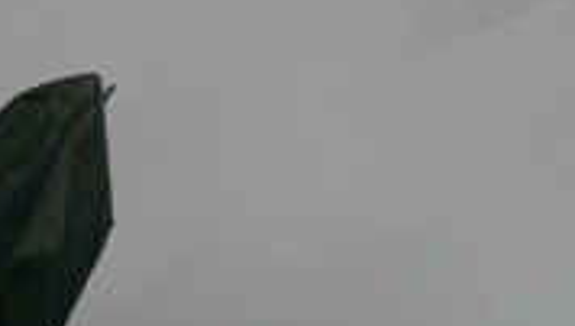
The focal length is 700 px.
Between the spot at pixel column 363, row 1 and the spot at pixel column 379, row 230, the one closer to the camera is the spot at pixel column 379, row 230.
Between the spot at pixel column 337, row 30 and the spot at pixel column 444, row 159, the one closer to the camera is the spot at pixel column 444, row 159.
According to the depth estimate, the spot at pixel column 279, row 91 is 26.9cm from the camera.
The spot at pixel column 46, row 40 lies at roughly 26.7cm from the camera.
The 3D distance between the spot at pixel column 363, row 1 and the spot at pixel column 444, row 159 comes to 9.6cm.
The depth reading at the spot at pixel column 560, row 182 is 26.2cm.
